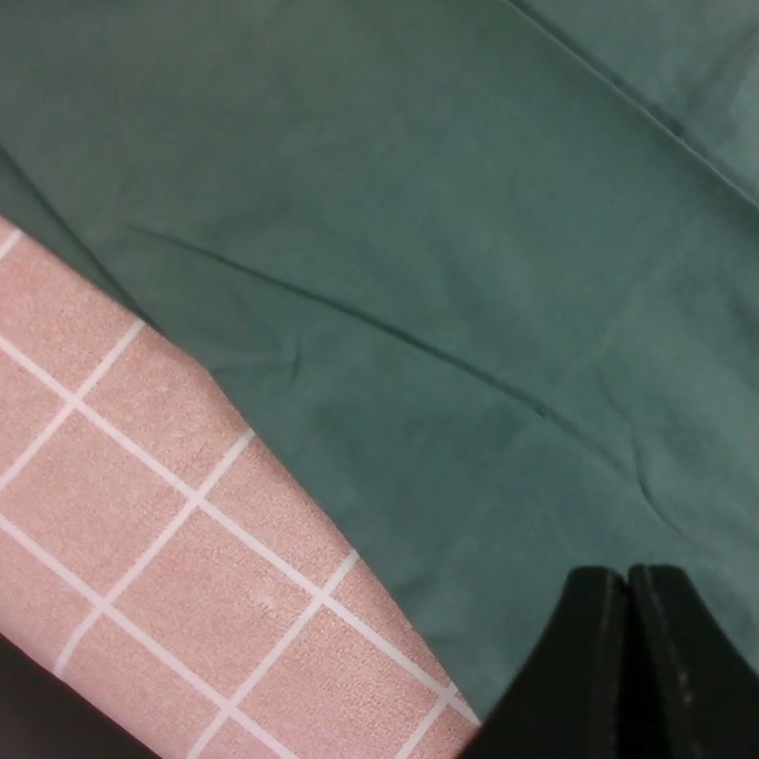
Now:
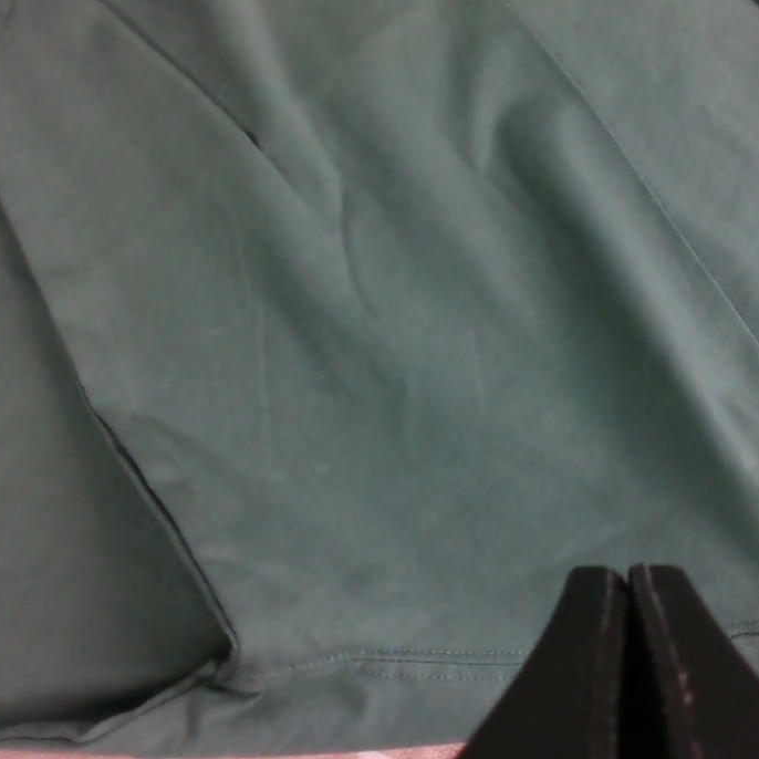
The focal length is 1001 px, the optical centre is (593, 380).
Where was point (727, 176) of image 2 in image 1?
out of view
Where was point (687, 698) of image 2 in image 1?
on the gripper
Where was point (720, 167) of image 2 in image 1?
out of view
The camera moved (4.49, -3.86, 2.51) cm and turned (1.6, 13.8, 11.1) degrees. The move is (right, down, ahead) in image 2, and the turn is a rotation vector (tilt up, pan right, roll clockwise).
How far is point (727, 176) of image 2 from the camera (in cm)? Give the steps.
Match in image 1: out of view, so can't triangulate
Depth: about 34.8 cm
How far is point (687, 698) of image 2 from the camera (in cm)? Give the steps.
Match in image 1: it moves with the camera, so can't triangulate
Depth: about 8.5 cm
